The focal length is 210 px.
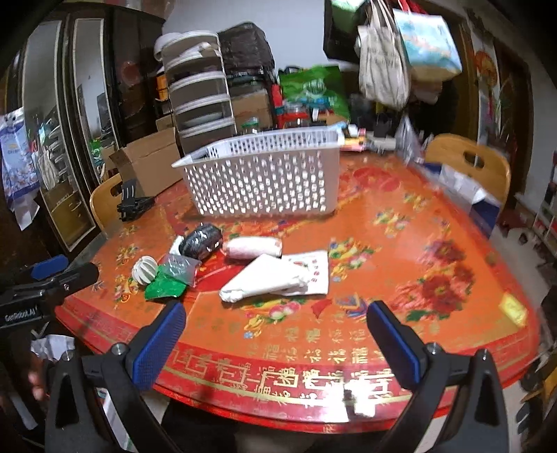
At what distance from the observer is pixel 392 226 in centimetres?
30.4

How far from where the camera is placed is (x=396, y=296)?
0.669 ft

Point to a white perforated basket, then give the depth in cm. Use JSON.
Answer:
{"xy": [264, 181], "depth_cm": 31.9}

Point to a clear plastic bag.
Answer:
(179,266)

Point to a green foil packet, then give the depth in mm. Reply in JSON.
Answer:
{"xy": [163, 287], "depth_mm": 249}

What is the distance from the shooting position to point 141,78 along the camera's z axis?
0.812 m

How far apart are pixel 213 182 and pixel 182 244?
12.3cm

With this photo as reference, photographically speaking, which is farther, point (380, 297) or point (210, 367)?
point (380, 297)

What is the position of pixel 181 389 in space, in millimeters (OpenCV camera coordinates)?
(-91, 144, 151)

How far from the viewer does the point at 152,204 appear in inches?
21.23

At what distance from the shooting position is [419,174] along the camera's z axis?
46.3 centimetres

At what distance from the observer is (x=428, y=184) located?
412 mm

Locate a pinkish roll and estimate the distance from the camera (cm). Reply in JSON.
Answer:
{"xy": [252, 247], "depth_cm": 27.3}

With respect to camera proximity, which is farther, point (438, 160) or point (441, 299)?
point (438, 160)

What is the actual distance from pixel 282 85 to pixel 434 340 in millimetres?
1337

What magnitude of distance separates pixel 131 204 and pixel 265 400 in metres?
0.543

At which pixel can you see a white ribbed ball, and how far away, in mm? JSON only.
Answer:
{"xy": [145, 270], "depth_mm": 260}

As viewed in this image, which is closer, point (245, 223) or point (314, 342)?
point (314, 342)

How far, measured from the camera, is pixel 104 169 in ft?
3.792

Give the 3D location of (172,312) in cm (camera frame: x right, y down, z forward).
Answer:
(-5.2, 3.7, 9.3)

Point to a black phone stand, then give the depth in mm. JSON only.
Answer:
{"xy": [132, 202], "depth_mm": 469}

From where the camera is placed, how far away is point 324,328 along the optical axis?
194mm

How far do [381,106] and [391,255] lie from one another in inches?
43.02
